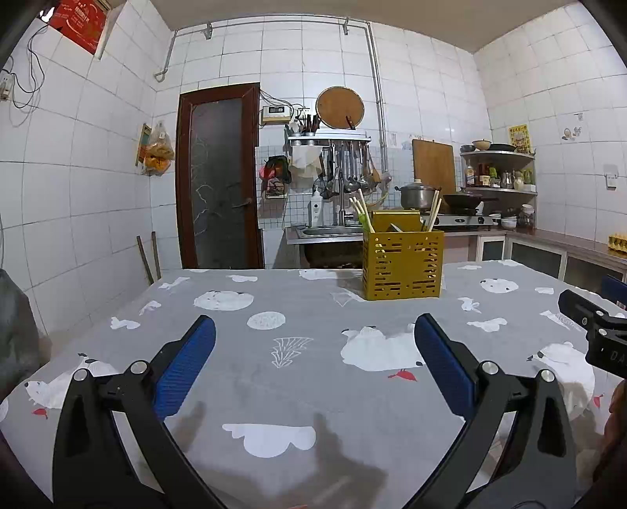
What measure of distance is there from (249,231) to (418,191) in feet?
3.840

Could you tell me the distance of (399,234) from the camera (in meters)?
0.410

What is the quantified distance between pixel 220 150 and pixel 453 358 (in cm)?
182.0

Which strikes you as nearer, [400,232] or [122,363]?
[122,363]

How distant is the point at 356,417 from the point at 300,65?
205.2cm

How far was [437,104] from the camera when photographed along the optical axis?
1663 mm

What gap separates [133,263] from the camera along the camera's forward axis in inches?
50.60

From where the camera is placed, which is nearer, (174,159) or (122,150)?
(122,150)

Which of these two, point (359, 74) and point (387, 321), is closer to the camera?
point (387, 321)

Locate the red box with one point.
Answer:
(78, 19)

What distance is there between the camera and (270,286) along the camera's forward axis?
1.708ft

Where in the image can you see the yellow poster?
(519, 138)

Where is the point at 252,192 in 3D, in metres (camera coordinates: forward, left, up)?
(1.631, 0.430, 0.398)

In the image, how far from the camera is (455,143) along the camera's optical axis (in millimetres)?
1746

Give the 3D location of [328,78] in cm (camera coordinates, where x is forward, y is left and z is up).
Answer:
(152.9, -11.8, 131.5)

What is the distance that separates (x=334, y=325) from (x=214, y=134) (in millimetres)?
1699

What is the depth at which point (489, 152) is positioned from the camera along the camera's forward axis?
1.498 m

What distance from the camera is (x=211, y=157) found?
5.124 feet

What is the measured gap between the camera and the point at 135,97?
3.592 feet
